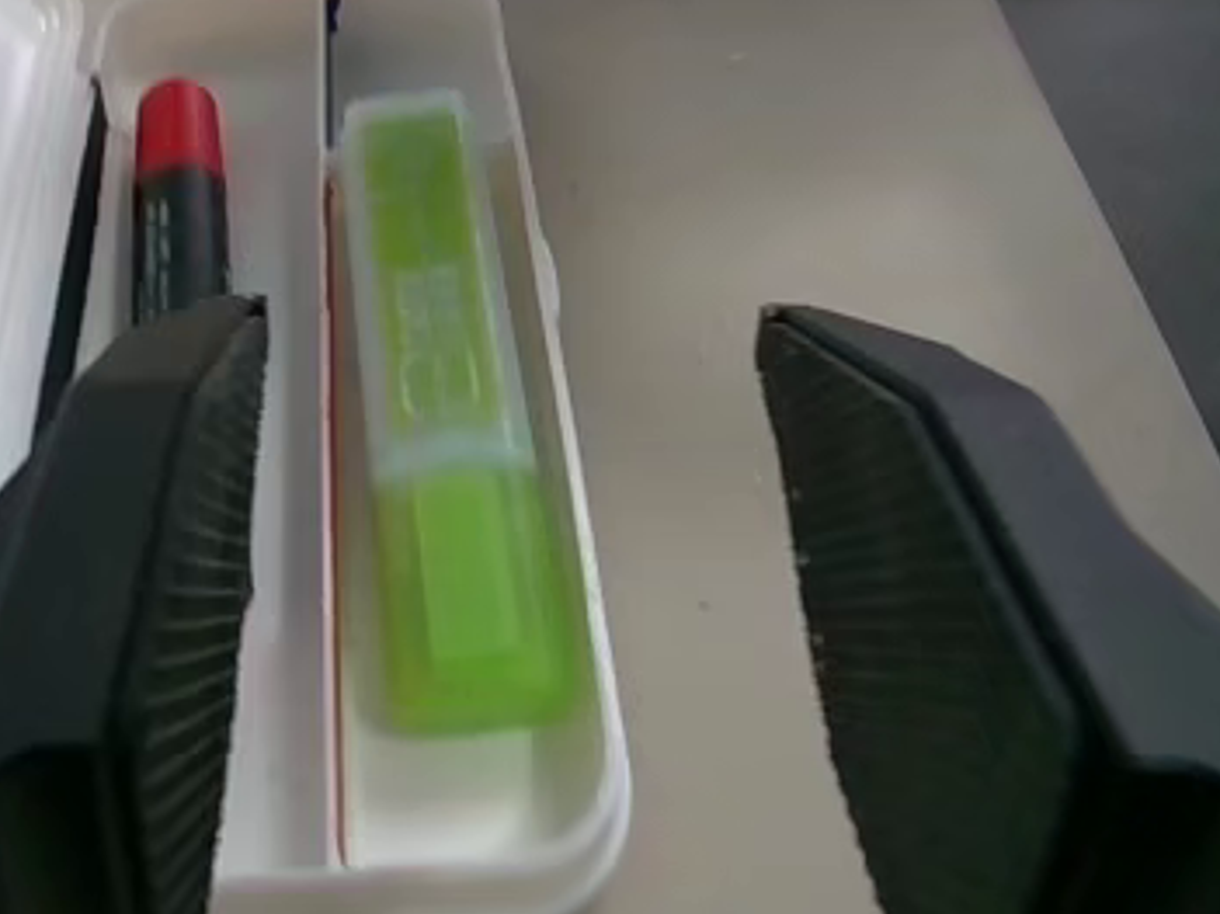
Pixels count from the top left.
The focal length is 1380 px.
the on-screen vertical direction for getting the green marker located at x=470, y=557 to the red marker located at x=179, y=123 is up
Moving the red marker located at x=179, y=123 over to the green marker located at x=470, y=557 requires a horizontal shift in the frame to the right.
